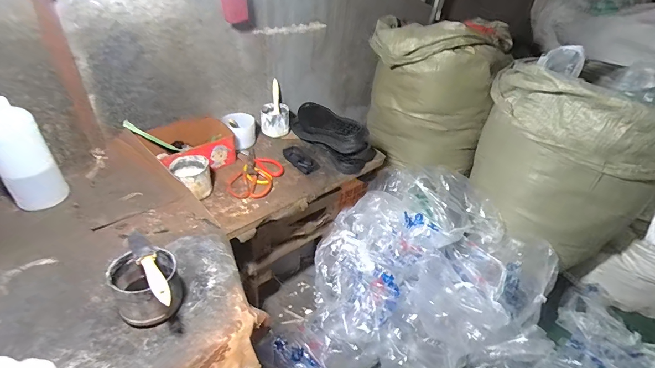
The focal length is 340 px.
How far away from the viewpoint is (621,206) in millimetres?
910

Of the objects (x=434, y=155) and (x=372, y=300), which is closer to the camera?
(x=372, y=300)

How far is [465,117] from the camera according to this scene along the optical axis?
1.118 metres

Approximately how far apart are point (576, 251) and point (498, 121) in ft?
1.562

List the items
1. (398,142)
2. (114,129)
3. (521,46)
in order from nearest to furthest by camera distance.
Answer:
(114,129)
(398,142)
(521,46)

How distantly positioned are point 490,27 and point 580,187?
2.129 ft

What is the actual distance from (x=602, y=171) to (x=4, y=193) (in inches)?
55.42

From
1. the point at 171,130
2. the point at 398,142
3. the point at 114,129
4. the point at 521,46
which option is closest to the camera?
the point at 114,129

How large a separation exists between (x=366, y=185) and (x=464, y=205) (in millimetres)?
346

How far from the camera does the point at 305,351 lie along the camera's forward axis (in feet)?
2.945

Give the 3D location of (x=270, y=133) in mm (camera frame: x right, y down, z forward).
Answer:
(-177, -155, 1057)

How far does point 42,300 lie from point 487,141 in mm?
1187

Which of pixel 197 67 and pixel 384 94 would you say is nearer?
pixel 197 67

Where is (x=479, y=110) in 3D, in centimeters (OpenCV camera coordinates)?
(48.8, -23.5, 109.3)

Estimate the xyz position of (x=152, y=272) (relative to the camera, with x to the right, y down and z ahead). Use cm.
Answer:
(-25.5, 12.9, 49.7)

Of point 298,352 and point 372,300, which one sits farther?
point 372,300

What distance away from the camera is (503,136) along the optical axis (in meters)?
1.054

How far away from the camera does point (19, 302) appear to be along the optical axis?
0.559m

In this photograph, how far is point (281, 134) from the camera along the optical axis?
1.058 m

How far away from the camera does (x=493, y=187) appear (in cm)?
112.4

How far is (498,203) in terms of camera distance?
1.122 m

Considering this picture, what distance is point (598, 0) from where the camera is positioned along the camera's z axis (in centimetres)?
183.9

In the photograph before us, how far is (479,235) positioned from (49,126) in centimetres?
123.2
